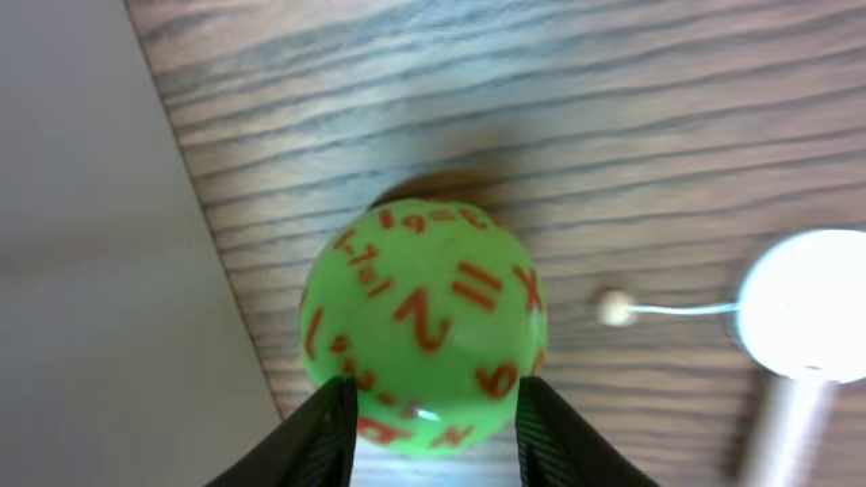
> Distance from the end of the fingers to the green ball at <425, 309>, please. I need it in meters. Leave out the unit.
0.022
